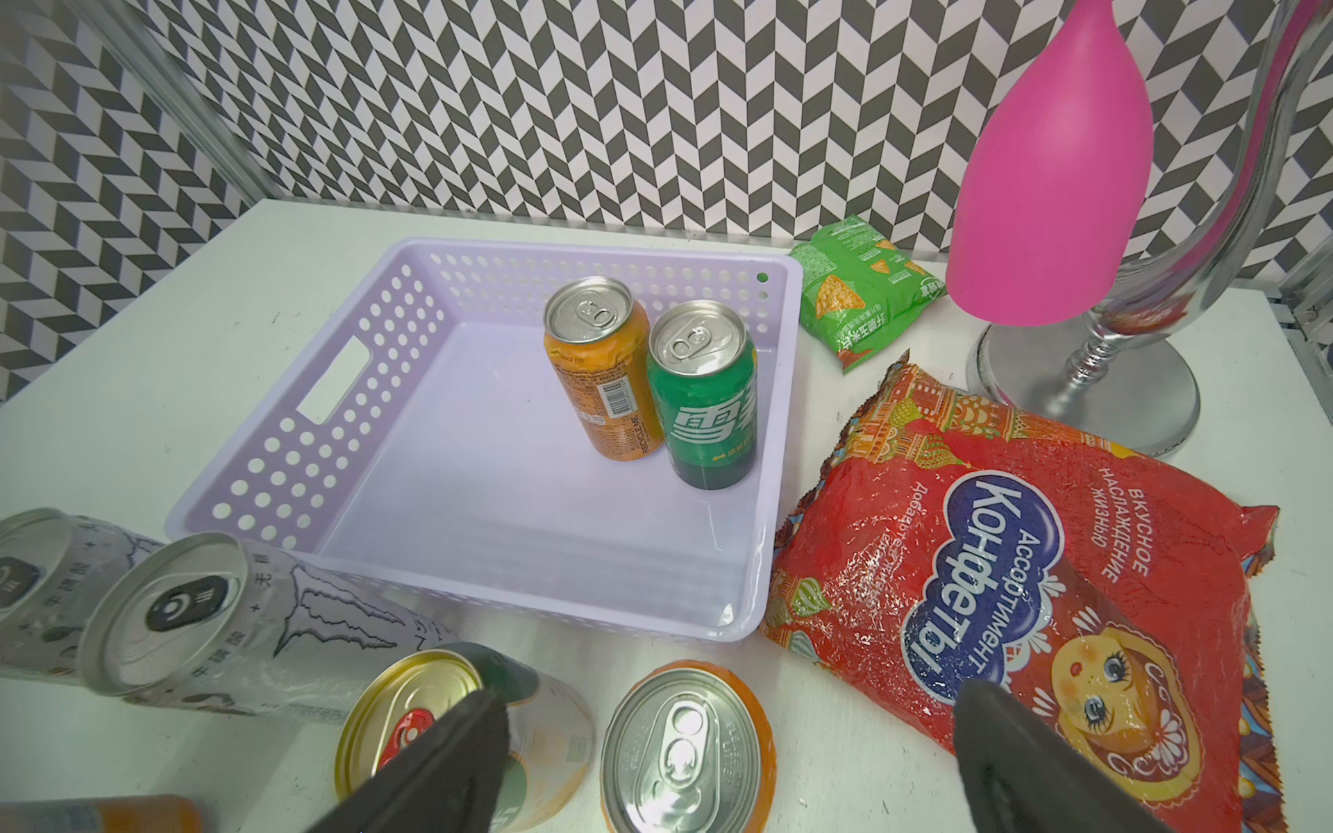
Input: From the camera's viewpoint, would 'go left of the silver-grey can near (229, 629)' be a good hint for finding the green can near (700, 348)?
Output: No.
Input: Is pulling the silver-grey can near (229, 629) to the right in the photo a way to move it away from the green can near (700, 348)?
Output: No.
